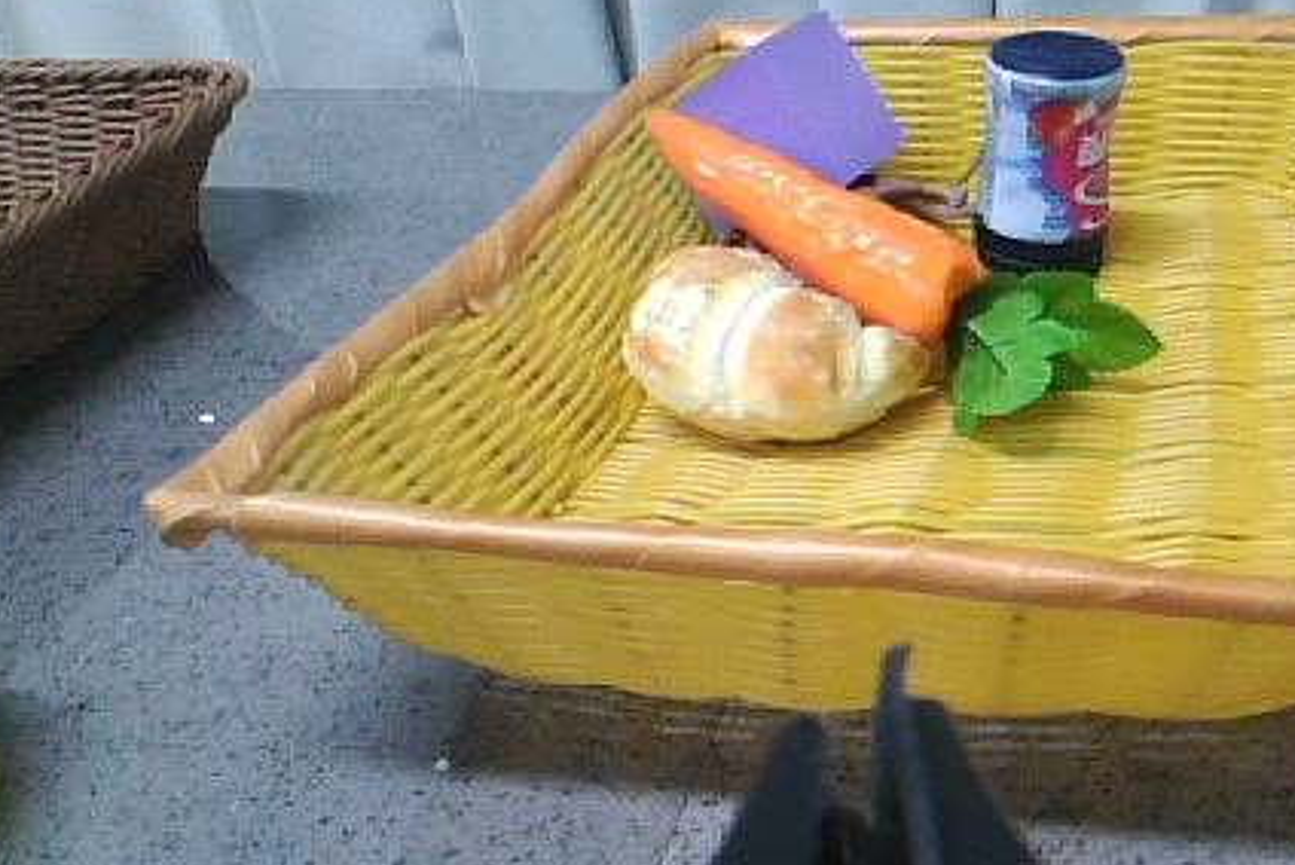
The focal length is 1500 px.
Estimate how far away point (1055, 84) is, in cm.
49.8
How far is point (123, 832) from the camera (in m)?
0.35
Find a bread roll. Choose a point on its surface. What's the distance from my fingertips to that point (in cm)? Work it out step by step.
Where the fingertips would meet: pixel (874, 827), depth ≈ 11.7 cm
Bread roll: pixel (755, 356), depth ≈ 42.5 cm
Forward = object depth − fingertip depth = 42.5 − 11.7 = 30.8 cm
Right of the fingertips ≈ -2.6 cm
Down from the fingertips ≈ -4.8 cm
Straight-line distance = √(forward² + right² + down²) = √(30.8² + (-2.6)² + (-4.8)²) = 31.3 cm
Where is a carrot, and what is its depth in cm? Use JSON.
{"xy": [902, 273], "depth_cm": 46.6}
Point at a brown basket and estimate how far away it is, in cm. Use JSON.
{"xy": [47, 142], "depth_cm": 65.1}
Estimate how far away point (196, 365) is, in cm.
54.8
